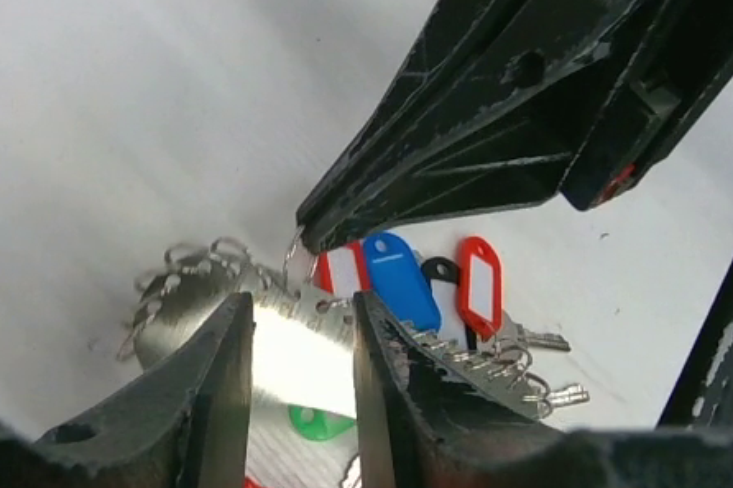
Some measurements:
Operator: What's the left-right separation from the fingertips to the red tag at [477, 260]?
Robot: 7.5 centimeters right
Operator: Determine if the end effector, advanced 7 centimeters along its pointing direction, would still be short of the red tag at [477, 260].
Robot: Yes
